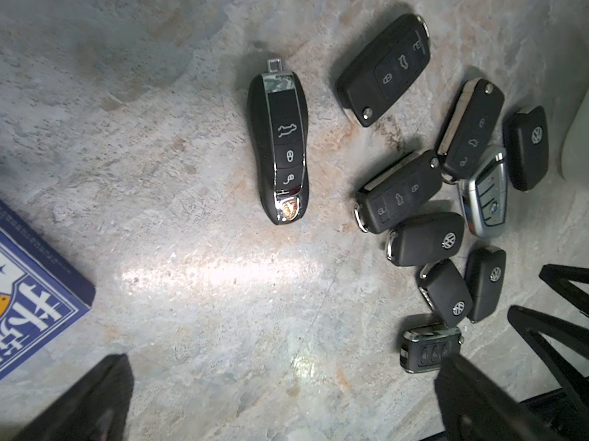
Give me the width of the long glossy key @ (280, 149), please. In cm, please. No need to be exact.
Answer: 3 cm wide.
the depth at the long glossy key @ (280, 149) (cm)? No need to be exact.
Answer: Depth: 16 cm.
